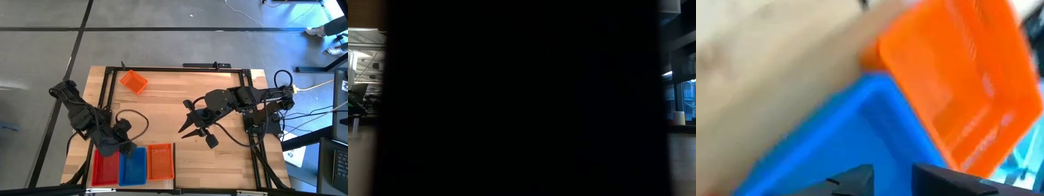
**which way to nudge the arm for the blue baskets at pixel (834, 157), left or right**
left

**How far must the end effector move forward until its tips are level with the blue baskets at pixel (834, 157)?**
126 mm

